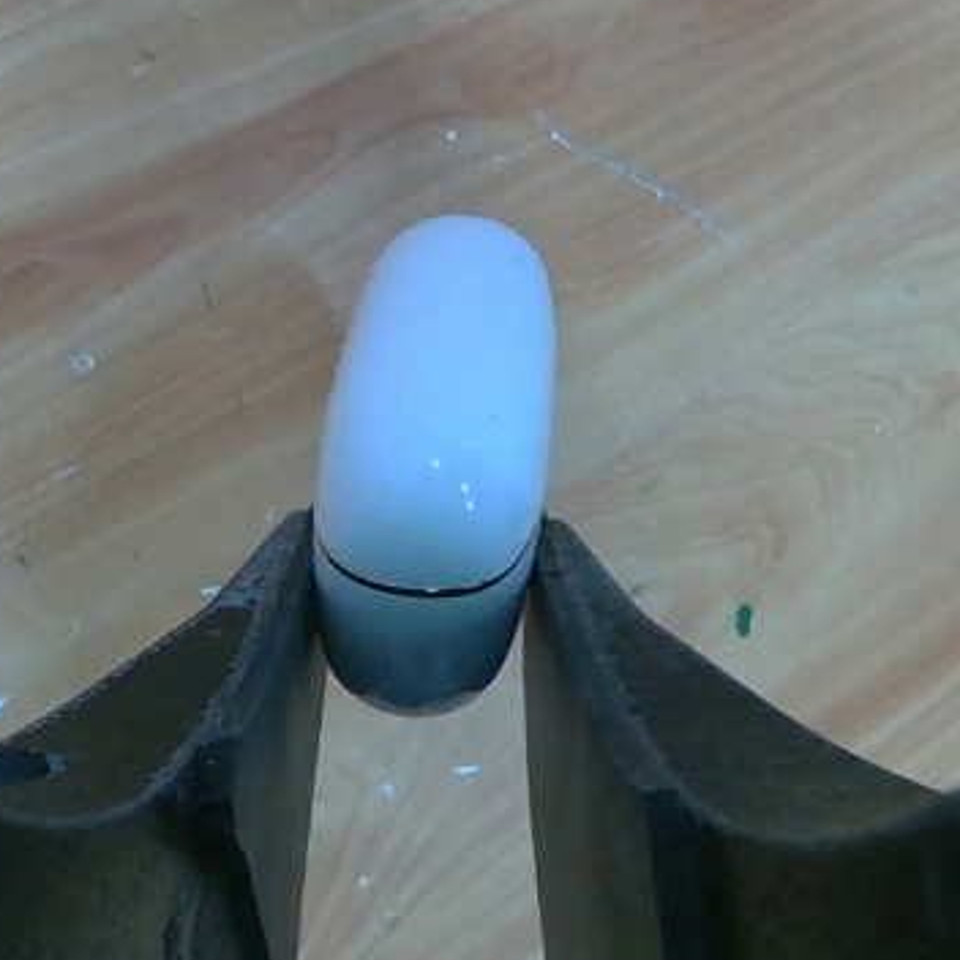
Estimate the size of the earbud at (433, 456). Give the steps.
Actual size ≈ 5.4 cm
Edges: (407, 713), (459, 217)
Size in the image = √((459 - 407)² + (713 - 217)²) = 499 px
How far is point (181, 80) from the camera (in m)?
0.178
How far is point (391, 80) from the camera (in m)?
0.190
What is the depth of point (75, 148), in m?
0.174
